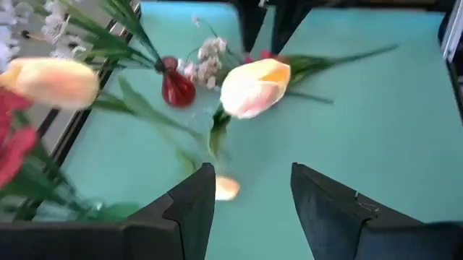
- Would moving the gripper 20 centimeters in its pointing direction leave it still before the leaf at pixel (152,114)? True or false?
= True
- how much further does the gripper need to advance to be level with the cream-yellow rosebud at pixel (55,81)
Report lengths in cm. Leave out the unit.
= 3.6
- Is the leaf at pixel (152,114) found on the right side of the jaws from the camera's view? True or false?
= False
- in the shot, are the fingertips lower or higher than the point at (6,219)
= Higher
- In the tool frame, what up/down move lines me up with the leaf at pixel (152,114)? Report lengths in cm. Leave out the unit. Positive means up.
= -7.6
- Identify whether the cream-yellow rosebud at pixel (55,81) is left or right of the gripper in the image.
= left
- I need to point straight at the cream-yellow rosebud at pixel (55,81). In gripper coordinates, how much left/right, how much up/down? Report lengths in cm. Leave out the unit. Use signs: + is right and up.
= (-11.1, 3.7)
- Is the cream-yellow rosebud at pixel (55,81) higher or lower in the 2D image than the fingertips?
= Higher
